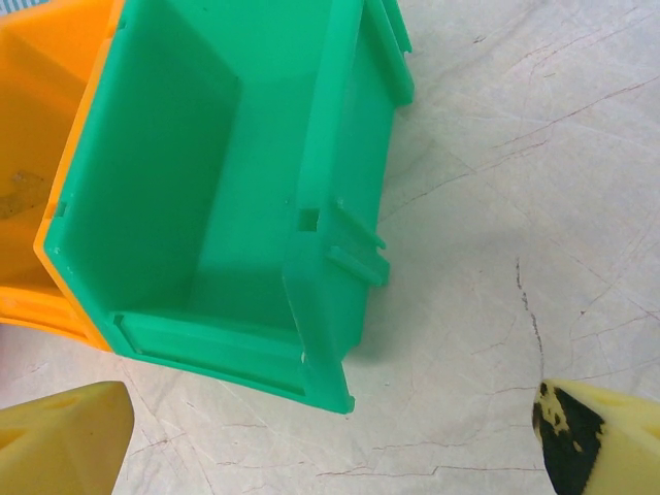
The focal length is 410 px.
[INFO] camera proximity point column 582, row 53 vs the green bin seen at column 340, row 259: The green bin seen at column 340, row 259
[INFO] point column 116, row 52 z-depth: 18 centimeters
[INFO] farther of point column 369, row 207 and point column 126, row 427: Point column 369, row 207
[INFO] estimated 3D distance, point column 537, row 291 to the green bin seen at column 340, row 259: 9 centimeters
